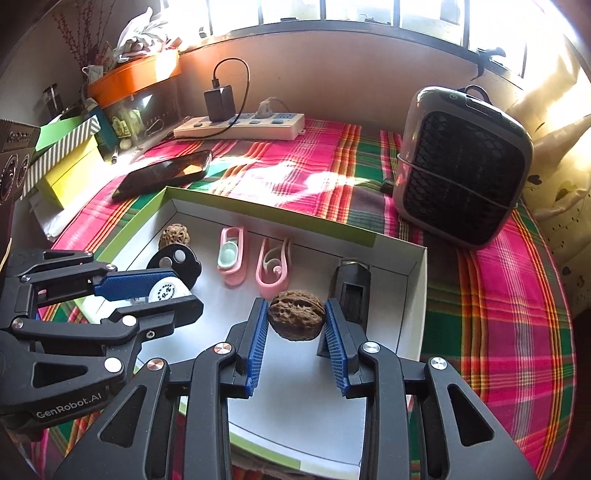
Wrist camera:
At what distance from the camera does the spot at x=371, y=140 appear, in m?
0.334 m
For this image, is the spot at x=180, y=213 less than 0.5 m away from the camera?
yes
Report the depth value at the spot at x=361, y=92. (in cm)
35.2 cm
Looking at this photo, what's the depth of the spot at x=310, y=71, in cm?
35.5 cm
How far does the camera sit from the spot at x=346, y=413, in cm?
10.5 cm
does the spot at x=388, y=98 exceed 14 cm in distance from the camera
yes
